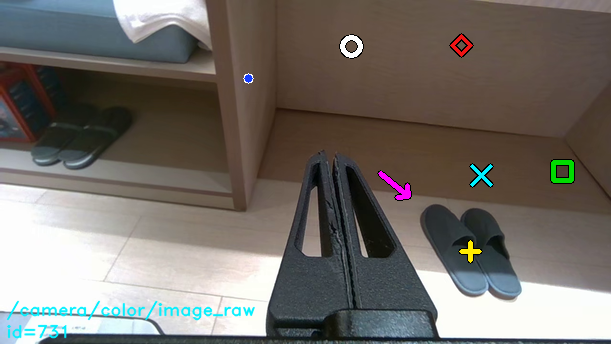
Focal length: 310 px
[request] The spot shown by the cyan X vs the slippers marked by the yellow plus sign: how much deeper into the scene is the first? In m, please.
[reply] 0.233
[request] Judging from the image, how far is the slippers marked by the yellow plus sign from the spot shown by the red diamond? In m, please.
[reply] 0.668
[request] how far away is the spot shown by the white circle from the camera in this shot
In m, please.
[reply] 1.056
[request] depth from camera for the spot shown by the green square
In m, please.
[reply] 1.093
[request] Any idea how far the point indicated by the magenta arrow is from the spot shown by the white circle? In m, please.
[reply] 0.543
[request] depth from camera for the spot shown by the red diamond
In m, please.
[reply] 1.017
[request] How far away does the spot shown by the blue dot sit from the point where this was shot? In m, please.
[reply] 0.719
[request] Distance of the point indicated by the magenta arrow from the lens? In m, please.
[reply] 0.973
